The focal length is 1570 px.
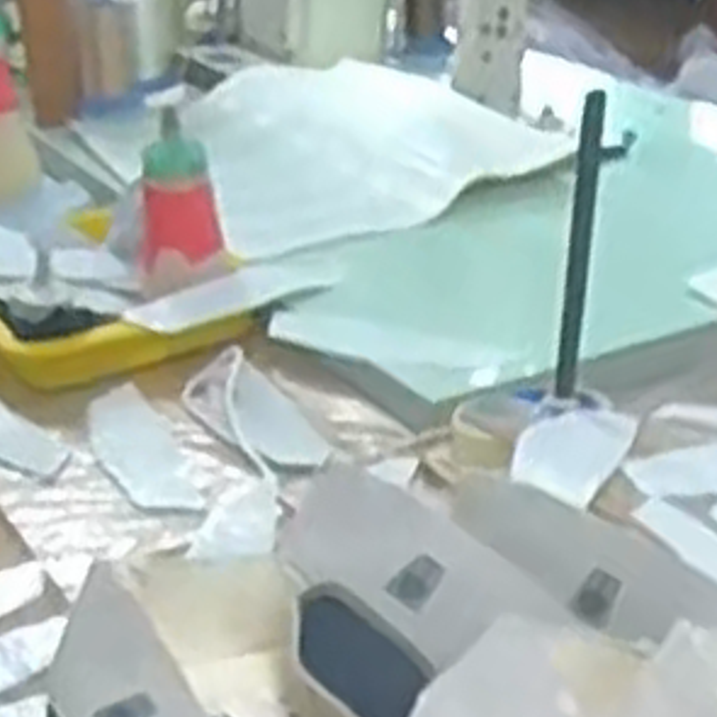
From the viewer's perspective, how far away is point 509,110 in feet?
4.485

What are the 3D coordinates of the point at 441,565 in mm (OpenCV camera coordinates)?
(32, 81, 613)

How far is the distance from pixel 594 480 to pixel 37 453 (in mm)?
363

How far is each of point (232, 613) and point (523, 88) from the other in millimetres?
786

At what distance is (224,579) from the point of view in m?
0.689

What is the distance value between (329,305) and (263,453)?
180 mm

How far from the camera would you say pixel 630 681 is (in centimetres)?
56.3

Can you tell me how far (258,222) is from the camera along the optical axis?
1.136 meters

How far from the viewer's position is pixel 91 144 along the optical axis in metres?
1.407

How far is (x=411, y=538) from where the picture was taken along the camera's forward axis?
61.5 centimetres

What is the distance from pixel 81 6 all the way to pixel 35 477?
2.251 feet

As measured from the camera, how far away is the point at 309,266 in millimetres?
1098

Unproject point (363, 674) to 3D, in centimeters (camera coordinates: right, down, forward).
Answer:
(0.2, 12.6, 61.9)

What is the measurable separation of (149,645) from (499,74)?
2.772 ft

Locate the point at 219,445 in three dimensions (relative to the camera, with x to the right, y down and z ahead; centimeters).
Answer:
(-8.3, 5.2, 93.5)

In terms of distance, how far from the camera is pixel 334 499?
2.094ft

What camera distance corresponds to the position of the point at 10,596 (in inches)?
31.37
